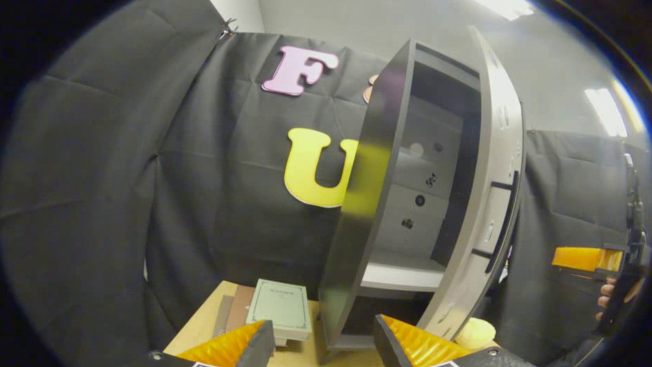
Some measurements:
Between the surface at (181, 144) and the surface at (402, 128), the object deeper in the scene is the surface at (181, 144).
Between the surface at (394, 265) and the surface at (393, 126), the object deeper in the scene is the surface at (394, 265).
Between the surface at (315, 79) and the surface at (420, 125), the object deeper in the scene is the surface at (315, 79).
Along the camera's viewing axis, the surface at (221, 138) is 79.8 cm out.
